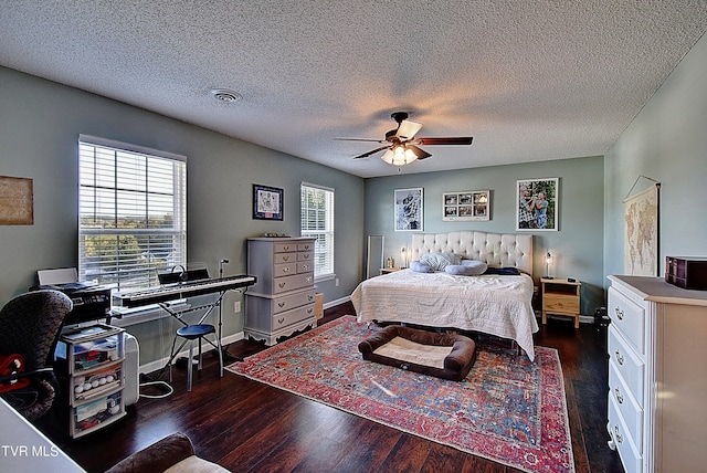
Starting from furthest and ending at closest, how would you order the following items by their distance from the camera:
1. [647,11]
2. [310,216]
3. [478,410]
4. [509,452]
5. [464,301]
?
1. [310,216]
2. [464,301]
3. [478,410]
4. [509,452]
5. [647,11]

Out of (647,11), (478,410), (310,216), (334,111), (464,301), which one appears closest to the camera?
(647,11)

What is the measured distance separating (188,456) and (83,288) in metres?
1.73

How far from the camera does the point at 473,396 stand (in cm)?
271

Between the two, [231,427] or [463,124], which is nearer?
[231,427]

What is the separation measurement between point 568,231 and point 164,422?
5.64 m

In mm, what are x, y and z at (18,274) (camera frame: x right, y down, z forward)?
(-2458, 279, 2371)

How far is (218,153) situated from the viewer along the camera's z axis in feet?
12.6

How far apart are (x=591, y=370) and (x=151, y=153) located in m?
4.86

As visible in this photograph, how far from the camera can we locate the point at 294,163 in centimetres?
498

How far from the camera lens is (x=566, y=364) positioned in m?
3.39

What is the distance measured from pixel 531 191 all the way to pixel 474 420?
4141mm

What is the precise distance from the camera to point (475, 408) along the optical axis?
99.2 inches

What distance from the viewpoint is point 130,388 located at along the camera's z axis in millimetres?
2500

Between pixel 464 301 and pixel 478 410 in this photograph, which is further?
pixel 464 301

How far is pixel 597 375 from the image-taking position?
313 centimetres

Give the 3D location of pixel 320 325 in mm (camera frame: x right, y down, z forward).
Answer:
(-479, 1306, 4750)

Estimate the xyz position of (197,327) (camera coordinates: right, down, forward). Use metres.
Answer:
(-1.43, 0.84, 2.97)

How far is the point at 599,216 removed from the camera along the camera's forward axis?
4.86m

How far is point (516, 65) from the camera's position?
2.24 m

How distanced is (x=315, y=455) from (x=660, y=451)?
1725mm

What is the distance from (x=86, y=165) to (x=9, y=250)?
840 mm
